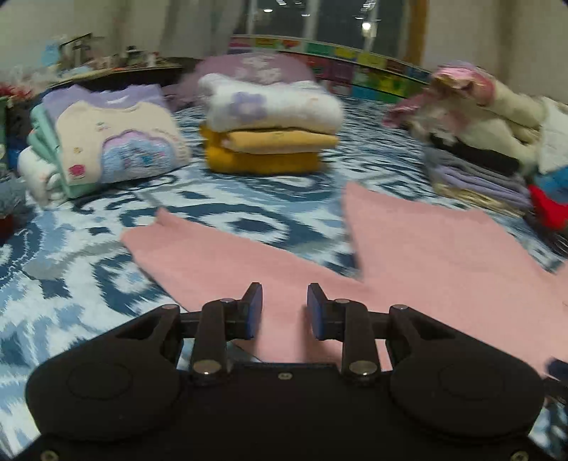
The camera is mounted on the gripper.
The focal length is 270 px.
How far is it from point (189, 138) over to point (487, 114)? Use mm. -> 965 millimeters.
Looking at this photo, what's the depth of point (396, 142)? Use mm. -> 838 millimeters.
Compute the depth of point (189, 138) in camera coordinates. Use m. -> 0.561 meters.
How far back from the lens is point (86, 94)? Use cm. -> 28.2 centimeters.
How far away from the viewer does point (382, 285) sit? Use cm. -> 21.9 centimeters.
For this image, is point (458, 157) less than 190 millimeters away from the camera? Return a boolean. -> False
